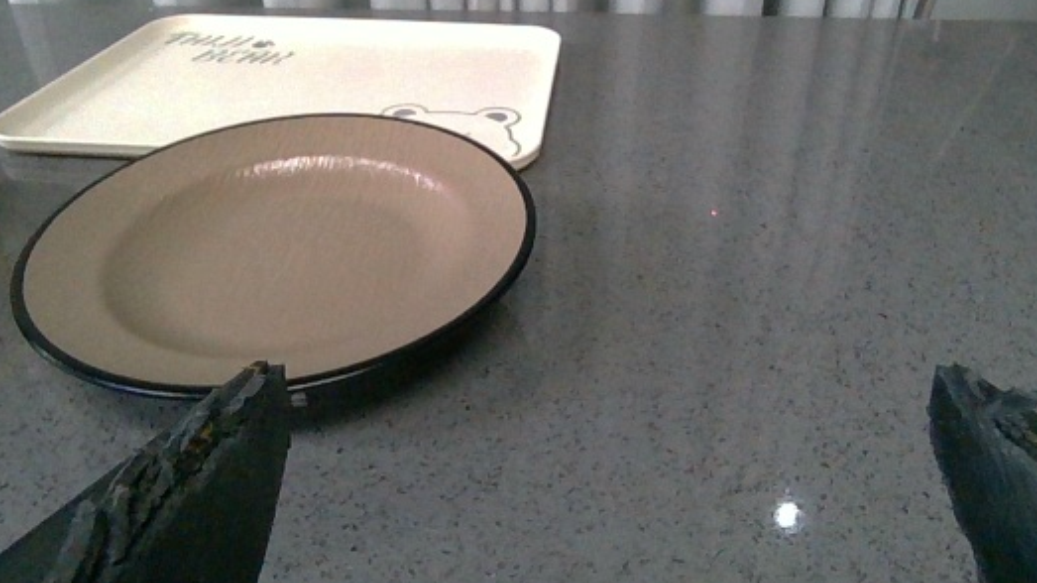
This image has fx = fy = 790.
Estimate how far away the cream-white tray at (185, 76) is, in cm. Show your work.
Actual size ≈ 37.6 cm
Opposite edges: (51, 82), (551, 96)
Apparent size = √((551 - 51)² + (96 - 82)²) = 500 px
Depth = focal length × actual size / apparent size = 790 × 37.6 / 500 = 59.4 cm
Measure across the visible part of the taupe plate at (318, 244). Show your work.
Actual size ≈ 21.3 cm
Opposite edges: (17, 267), (531, 239)
Apparent size = √((531 - 17)² + (267 - 239)²) = 515 px
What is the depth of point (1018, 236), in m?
0.433
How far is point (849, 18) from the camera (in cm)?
77.4
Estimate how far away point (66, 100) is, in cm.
58.5
